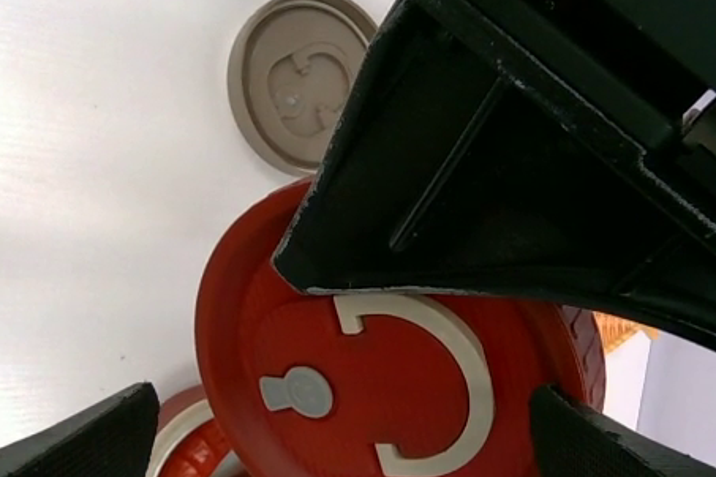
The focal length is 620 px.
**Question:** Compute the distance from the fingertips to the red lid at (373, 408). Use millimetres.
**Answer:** Around 25 mm to the red lid at (373, 408).

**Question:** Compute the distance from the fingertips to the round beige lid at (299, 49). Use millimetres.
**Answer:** Around 304 mm to the round beige lid at (299, 49).

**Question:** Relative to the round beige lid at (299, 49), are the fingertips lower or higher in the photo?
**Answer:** The fingertips are lower in the photo.

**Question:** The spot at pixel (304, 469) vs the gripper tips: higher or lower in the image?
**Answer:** In the image, the spot at pixel (304, 469) appears lower than the gripper tips.

